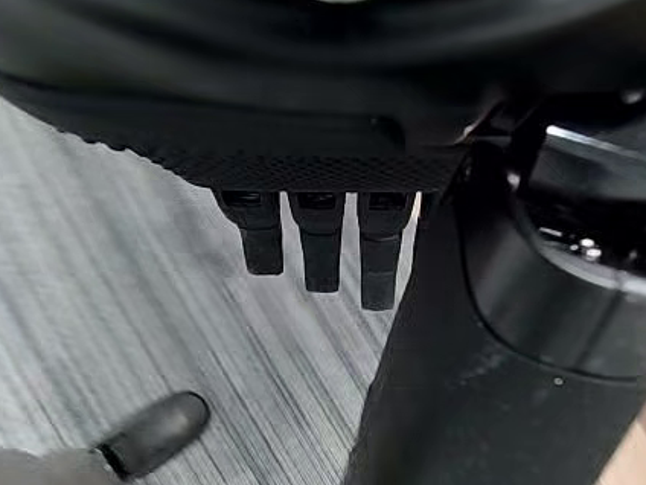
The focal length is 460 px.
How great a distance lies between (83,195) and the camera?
0.547m

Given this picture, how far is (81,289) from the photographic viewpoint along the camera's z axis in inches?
20.89

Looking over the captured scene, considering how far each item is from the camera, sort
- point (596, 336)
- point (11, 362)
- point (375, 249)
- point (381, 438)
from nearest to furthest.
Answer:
point (596, 336)
point (381, 438)
point (375, 249)
point (11, 362)

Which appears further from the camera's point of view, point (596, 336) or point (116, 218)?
point (116, 218)

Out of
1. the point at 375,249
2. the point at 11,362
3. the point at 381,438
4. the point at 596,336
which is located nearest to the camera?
the point at 596,336

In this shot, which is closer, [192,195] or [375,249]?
[375,249]

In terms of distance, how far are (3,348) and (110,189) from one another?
198mm

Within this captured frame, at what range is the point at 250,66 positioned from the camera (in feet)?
0.169

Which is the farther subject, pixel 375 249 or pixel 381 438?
pixel 375 249

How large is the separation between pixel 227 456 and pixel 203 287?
192 millimetres

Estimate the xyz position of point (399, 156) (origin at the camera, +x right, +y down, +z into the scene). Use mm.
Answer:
(11, -13, 68)

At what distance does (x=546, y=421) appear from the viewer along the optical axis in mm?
56

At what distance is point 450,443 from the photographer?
6.4 centimetres

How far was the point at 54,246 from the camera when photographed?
0.536 metres

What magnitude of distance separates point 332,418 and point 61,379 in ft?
0.968

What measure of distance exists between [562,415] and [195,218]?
1.766 feet

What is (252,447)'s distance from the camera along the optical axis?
1.692 feet

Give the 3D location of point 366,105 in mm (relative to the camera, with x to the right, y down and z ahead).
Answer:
(5, -16, 54)

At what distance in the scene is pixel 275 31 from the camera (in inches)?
1.91

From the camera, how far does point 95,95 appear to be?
5.9 cm

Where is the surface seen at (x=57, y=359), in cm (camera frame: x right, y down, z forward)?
(-28.0, 12.5, 51.2)

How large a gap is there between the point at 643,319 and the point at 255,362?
52.0 cm

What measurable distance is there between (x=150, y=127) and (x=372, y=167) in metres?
0.033
